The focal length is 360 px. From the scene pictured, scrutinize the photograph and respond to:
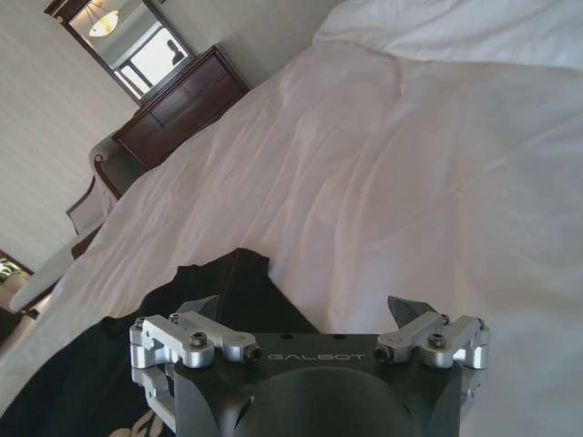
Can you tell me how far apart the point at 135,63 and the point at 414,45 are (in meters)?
3.103

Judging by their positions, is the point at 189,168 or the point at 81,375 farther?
the point at 189,168

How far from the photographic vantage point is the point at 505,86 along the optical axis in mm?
371

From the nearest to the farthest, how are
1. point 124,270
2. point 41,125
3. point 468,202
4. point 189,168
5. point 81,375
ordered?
1. point 468,202
2. point 81,375
3. point 124,270
4. point 189,168
5. point 41,125

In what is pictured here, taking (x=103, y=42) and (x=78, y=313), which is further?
(x=103, y=42)

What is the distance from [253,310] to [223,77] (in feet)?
9.103

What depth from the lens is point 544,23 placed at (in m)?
0.328

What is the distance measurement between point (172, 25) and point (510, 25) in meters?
3.233

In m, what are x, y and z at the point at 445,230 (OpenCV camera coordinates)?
(0.126, 0.007, 0.283)

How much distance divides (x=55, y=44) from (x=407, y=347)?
12.466 ft

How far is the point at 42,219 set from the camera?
12.100 feet

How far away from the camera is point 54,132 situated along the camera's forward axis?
3.300m

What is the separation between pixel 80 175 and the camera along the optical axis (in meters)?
3.514

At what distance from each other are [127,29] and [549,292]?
3.542 meters

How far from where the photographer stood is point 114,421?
15.11 inches

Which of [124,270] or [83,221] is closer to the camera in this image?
[124,270]

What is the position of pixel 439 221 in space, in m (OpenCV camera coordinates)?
(0.125, 0.000, 0.294)

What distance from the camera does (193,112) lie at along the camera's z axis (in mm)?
2908

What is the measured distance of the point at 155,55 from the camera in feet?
10.081

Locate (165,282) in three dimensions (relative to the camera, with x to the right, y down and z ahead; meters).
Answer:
(-0.194, 0.098, 0.568)

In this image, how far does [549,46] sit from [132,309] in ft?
2.035

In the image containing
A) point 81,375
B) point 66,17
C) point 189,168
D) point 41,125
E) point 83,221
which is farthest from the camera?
point 83,221

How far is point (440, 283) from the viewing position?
255 mm
